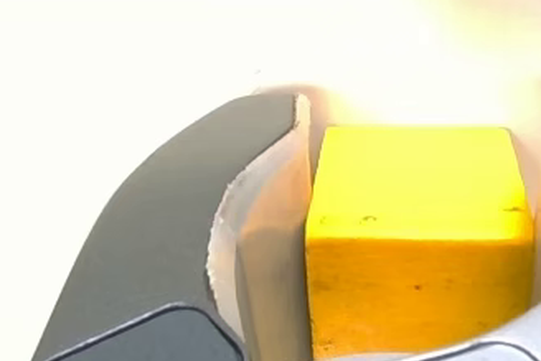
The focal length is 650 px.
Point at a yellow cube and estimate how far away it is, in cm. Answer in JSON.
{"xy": [418, 225], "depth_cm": 11.0}
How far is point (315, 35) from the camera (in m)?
0.137
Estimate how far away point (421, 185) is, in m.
0.120
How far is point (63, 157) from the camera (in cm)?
16.1
